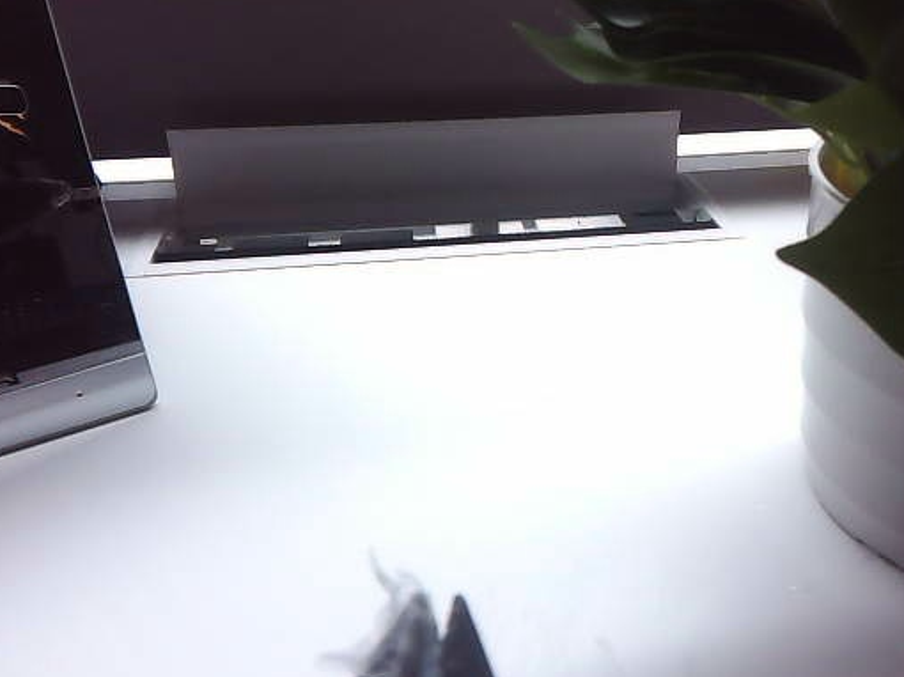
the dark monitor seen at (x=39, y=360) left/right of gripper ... Left
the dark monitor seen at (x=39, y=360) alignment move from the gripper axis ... 19 cm to the left, 11 cm down
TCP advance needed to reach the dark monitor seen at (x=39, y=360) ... 22 cm
